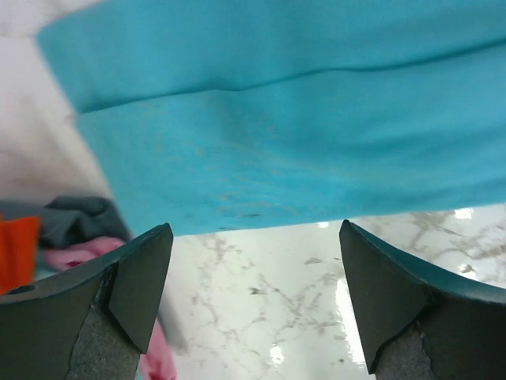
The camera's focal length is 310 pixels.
Distance from the claw tips to the turquoise cloth at pixel column 234, row 114 is estimated at 9.4 cm.
